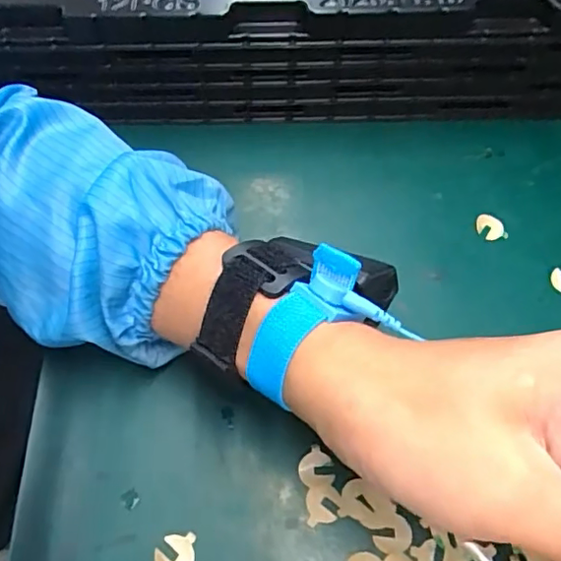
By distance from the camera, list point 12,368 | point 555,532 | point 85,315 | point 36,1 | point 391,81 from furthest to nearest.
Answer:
point 12,368 → point 391,81 → point 36,1 → point 85,315 → point 555,532

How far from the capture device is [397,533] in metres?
0.266

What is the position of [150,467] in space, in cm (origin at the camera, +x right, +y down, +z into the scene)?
(-6.6, 9.2, 27.8)

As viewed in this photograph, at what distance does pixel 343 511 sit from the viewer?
270 millimetres

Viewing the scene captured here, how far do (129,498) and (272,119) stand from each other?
26.6 cm

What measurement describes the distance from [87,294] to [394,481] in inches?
6.18

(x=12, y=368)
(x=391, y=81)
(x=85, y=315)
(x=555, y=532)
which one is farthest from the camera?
(x=12, y=368)

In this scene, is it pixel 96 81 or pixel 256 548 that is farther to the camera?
pixel 96 81

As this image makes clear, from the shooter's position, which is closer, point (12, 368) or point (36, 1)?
point (36, 1)

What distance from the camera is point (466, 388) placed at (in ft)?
0.601

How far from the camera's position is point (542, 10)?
1.107 ft

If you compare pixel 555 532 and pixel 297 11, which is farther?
pixel 297 11

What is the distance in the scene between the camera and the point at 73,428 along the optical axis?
284 mm

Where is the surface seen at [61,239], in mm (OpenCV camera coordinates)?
(-110, -21, 270)

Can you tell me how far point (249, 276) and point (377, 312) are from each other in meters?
0.055

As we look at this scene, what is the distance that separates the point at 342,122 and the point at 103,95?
172 mm

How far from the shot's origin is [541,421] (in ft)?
0.589

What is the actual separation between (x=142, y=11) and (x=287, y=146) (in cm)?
13.2

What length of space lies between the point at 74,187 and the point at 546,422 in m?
0.227

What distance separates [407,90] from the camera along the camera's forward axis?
15.01 inches

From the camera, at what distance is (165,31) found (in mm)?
336

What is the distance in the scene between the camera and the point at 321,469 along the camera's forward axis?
0.913 ft

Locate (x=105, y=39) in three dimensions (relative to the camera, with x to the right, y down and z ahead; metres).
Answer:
(-0.111, -0.153, 0.335)
